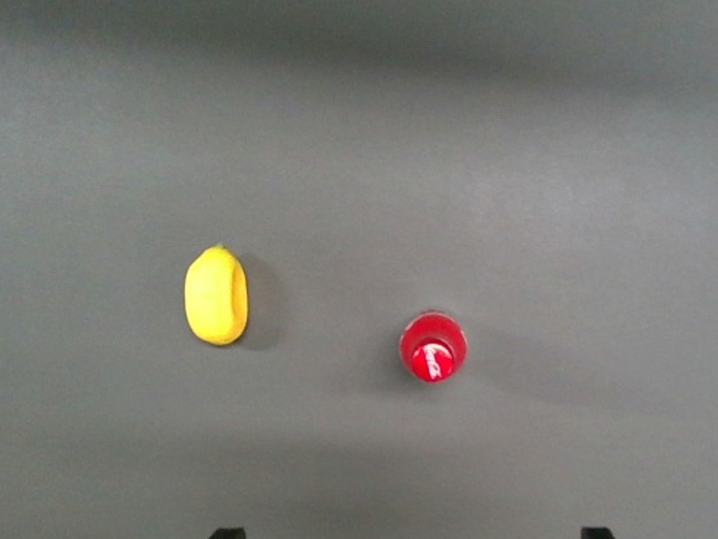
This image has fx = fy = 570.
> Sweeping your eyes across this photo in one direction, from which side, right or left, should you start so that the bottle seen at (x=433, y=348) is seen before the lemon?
Right.
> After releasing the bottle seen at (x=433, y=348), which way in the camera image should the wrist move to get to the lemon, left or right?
Left.
